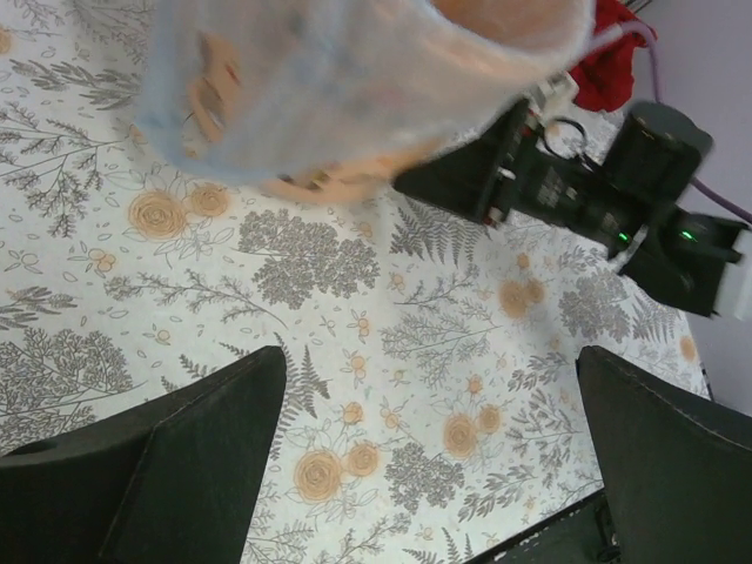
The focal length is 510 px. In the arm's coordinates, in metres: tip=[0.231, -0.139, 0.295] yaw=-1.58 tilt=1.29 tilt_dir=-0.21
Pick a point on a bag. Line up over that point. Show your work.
Bag: at (330, 81)
Going straight down, the gripper lands at: (213, 423)
Offset right in the picture ≈ -0.011 m, ignoring height (the point only appears right of the landing spot because of the viewpoint)
Offset up in the picture ≈ 0.157 m
Picture right, in the arm's axes = (cos(yaw), sin(yaw)) = (cos(-1.58), sin(-1.58)) = (-0.009, -1.000)
Picture up, in the arm's axes = (-sin(yaw), cos(yaw)) = (1.000, -0.009)
Move = offset right × picture right + offset up × picture up = -0.011 × (-0.009, -1.000) + 0.157 × (1.000, -0.009) = (0.157, 0.010) m
New position = tip + move = (0.231, -0.139) + (0.157, 0.010) = (0.388, -0.129) m
Distance to move = √(0.157² + 0.010²) = 0.157 m
Lined up to begin with (within 0.02 m)? 0.157 ≥ 0.02, so no
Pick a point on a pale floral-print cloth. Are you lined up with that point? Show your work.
Pale floral-print cloth: at (129, 270)
Going straight down, the gripper lands at: (213, 423)
Offset right in the picture ≈ -0.074 m
Offset up in the picture ≈ 0.101 m
Picture right, in the arm's axes = (cos(yaw), sin(yaw)) = (cos(-1.58), sin(-1.58)) = (-0.009, -1.000)
Picture up, in the arm's axes = (-sin(yaw), cos(yaw)) = (1.000, -0.009)
Move = offset right × picture right + offset up × picture up = -0.074 × (-0.009, -1.000) + 0.101 × (1.000, -0.009) = (0.102, 0.073) m
New position = tip + move = (0.231, -0.139) + (0.102, 0.073) = (0.333, -0.066) m
Distance to move = √(0.102² + 0.073²) = 0.125 m
Lined up (within 0.02 m)? 0.125 ≥ 0.02, so no
